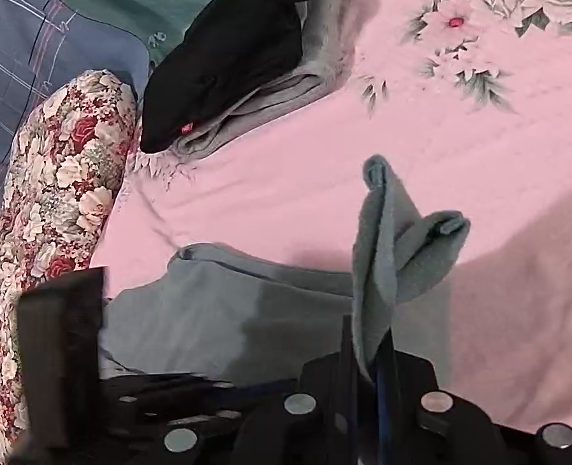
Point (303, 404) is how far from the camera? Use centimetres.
8.6 centimetres
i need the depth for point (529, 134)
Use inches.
8.5 inches
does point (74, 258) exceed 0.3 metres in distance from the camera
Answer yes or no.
yes
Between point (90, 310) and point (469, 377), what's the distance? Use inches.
7.4 inches
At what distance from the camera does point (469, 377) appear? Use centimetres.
18.2 centimetres
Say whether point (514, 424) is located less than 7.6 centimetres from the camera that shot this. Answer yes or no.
no
